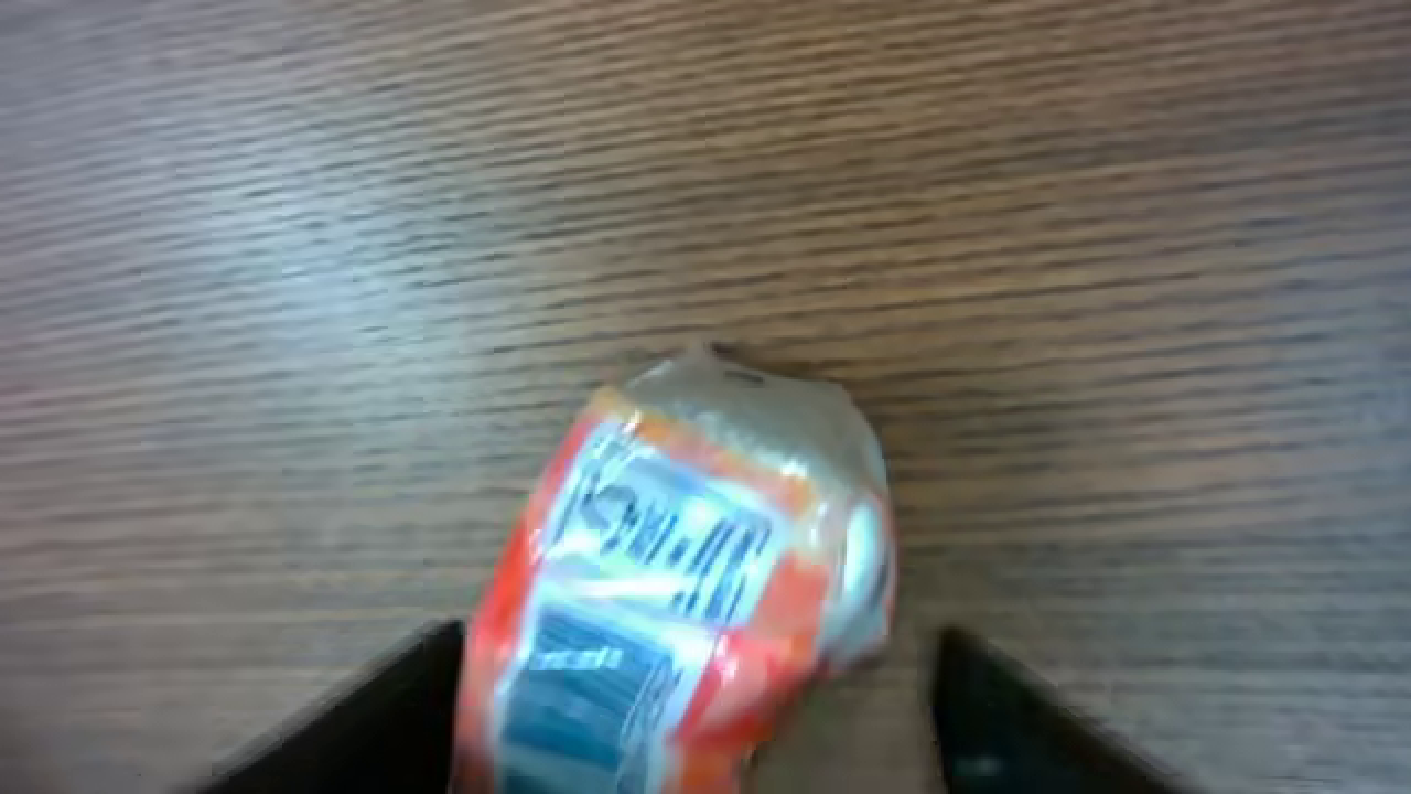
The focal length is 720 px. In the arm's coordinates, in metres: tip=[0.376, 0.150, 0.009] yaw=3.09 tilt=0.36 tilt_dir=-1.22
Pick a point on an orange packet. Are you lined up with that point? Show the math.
Orange packet: pixel (693, 565)
Spot straight below the gripper: (715, 604)
Gap right in the image ≈ 0.005 m (as if seen from straight overhead; perspective puts the point's pixel left of the landing spot)
Gap up in the image ≈ 0.024 m
Image right, in the arm's axes = (cos(yaw), sin(yaw)) = (cos(3.09), sin(3.09)) = (-0.999, 0.052)
Image up, in the arm's axes = (-sin(yaw), cos(yaw)) = (-0.052, -0.999)
Move = gap right × image right + gap up × image up = 0.005 × (-0.999, 0.052) + 0.024 × (-0.052, -0.999) = (-0.006, -0.024) m
New position = tip + move = (0.376, 0.150) + (-0.006, -0.024) = (0.370, 0.126) m
Length of the move = √((-0.006)² + (-0.024)²) = 0.025 m
Lined up (within 0.02 m)? 0.025 ≥ 0.02, so no
